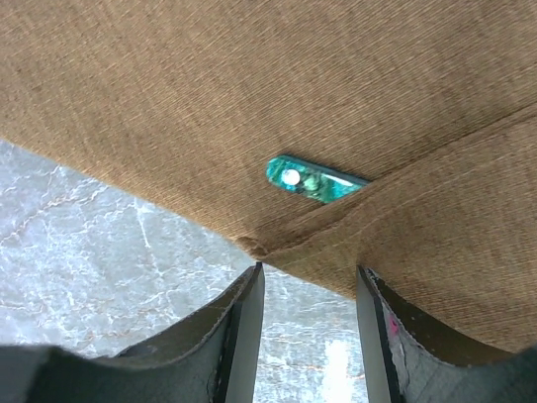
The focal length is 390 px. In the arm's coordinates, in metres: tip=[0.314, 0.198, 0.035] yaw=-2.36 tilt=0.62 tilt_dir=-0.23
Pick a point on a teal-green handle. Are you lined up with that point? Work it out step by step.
Teal-green handle: at (314, 178)
Going straight down, the gripper lands at: (321, 262)
Offset right in the image ≈ -0.003 m
Offset up in the image ≈ 0.035 m
Image right, in the arm's axes = (cos(yaw), sin(yaw)) = (cos(-2.36), sin(-2.36)) = (-0.710, -0.704)
Image up, in the arm's axes = (-sin(yaw), cos(yaw)) = (0.704, -0.710)
Move = offset right × image right + offset up × image up = -0.003 × (-0.710, -0.704) + 0.035 × (0.704, -0.710) = (0.027, -0.023) m
New position = tip + move = (0.314, 0.198) + (0.027, -0.023) = (0.341, 0.175) m
Distance to move = √(0.027² + (-0.023)²) = 0.035 m
Lined up (within 0.02 m)? 0.035 ≥ 0.02, so no
